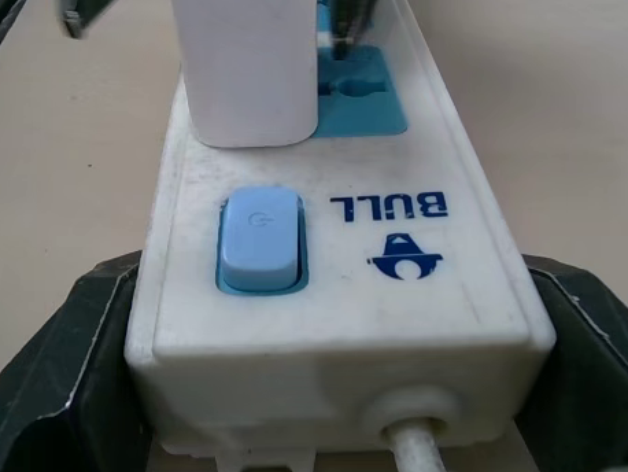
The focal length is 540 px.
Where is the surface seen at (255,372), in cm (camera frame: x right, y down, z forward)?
(-0.7, 1.7, 6.9)

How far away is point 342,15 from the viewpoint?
0.099 meters

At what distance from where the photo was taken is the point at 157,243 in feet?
0.257

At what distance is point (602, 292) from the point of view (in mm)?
75

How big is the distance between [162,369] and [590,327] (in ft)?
0.173

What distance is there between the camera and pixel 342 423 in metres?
0.078

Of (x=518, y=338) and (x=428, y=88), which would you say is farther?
(x=428, y=88)

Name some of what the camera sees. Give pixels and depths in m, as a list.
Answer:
- switch [261,244]: 0.073 m

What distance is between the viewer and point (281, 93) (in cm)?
8.9

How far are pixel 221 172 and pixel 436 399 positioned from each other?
0.158 ft

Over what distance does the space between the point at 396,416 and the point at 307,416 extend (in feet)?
0.040

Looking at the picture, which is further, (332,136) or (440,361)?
(332,136)

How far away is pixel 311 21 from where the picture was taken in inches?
3.27

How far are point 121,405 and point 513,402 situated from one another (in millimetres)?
53

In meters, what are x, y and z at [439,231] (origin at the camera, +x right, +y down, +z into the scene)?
(0.018, -0.001, 0.081)

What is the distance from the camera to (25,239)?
12.5cm

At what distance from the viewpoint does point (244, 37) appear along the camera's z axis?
8.2 cm
